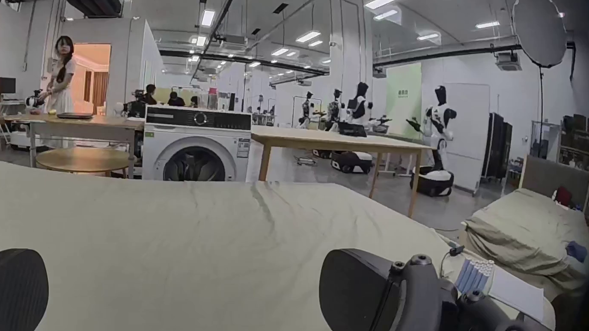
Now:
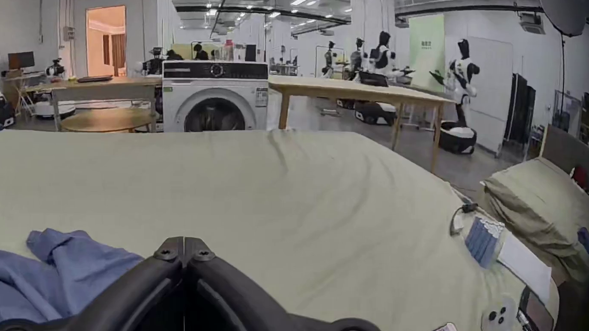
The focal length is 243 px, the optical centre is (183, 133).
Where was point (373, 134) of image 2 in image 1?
[350, 182]
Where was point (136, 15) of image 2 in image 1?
[121, 55]
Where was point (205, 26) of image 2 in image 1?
[186, 71]
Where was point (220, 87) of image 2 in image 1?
[202, 136]
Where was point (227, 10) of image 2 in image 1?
[209, 57]
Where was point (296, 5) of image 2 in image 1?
[276, 56]
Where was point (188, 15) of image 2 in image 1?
[171, 59]
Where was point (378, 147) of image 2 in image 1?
[362, 199]
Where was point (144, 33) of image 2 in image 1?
[126, 74]
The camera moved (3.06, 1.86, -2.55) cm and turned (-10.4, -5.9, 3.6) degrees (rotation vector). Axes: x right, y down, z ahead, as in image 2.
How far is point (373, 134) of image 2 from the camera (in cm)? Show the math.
In image 1: (350, 182)
Lens distortion: too large to triangulate
Depth ~ 283.4 cm
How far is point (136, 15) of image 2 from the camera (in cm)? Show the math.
In image 1: (121, 55)
Lens distortion: too large to triangulate
Depth ~ 576.8 cm
